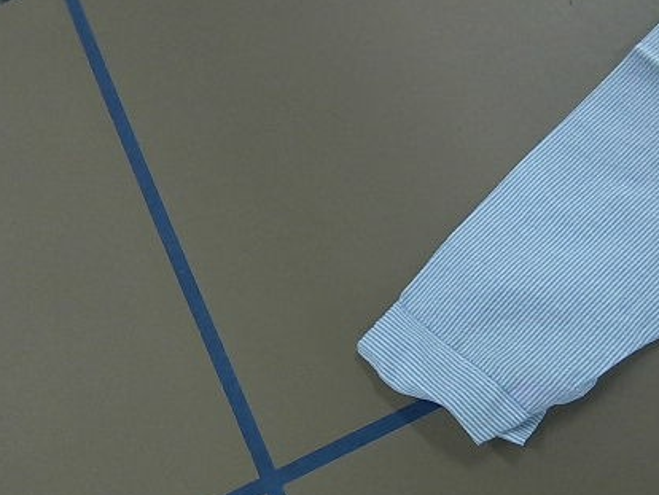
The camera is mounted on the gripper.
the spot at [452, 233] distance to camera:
47.2 cm
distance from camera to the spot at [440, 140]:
49.9 cm
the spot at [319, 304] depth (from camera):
47.0 cm
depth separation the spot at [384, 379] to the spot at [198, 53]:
10.2 cm
